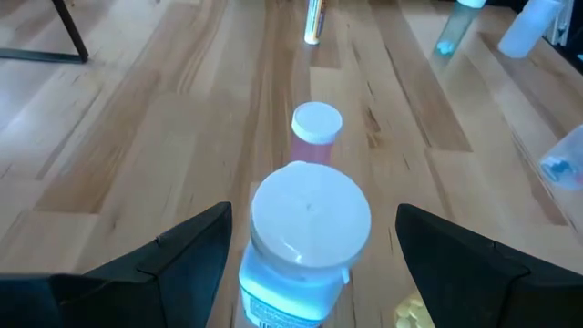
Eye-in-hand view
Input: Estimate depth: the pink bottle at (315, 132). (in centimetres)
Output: 15.0 centimetres
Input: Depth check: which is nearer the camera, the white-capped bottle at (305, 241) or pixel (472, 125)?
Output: the white-capped bottle at (305, 241)
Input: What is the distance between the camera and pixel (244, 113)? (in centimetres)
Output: 24.2 centimetres
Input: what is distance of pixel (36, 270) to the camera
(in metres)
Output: 0.153 metres
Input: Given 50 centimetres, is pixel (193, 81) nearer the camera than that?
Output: yes
